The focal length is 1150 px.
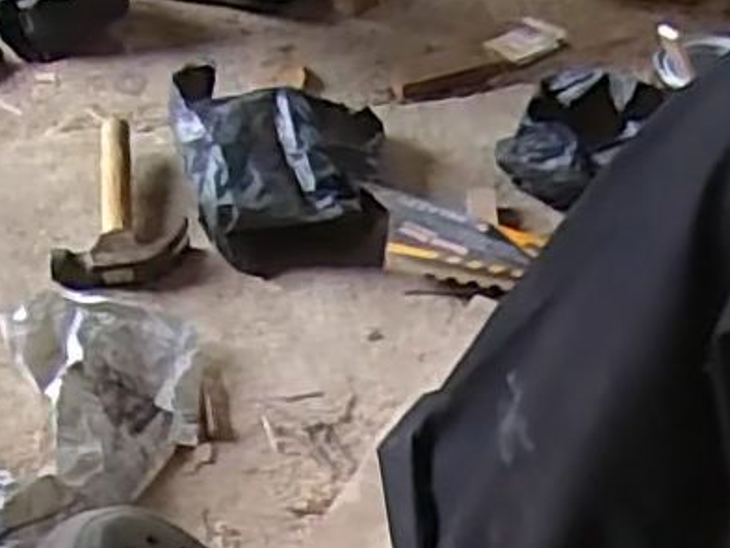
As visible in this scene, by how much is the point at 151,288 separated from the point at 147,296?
20 millimetres

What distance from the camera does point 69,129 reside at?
1.223 m

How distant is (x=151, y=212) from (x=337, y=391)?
0.865 feet

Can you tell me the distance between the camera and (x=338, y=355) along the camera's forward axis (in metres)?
0.964

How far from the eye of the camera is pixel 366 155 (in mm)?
1113

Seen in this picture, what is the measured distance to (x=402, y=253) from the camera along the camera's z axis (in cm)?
100.9

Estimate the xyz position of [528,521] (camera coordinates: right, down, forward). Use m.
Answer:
(0.068, 0.103, 0.482)

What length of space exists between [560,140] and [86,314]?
449 millimetres

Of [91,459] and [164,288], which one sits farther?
[164,288]

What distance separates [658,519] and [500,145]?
0.726 m

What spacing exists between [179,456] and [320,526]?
0.129m

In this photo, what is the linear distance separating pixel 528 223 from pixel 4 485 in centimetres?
55.3

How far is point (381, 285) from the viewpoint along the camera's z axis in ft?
3.381

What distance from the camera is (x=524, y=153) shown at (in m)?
1.075

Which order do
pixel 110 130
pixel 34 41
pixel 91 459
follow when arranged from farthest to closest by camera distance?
1. pixel 34 41
2. pixel 110 130
3. pixel 91 459

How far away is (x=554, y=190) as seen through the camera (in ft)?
3.459

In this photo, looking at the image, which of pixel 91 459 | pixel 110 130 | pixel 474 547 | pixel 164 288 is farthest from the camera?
pixel 110 130

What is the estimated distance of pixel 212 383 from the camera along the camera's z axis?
0.916 meters

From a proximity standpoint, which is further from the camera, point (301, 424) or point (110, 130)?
point (110, 130)

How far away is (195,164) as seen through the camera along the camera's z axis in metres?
1.045

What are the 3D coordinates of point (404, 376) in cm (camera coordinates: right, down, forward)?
(3.2, 8.3, 93.8)

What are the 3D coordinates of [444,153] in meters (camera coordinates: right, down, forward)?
(0.080, -0.121, 1.166)

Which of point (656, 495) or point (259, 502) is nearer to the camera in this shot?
point (656, 495)
